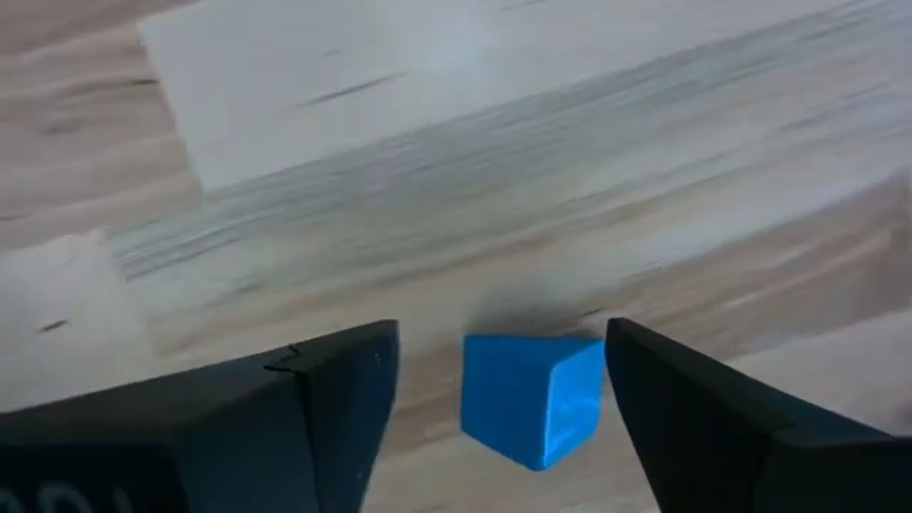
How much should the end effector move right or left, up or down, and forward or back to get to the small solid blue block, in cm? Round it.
1 cm right, 1 cm down and 0 cm forward

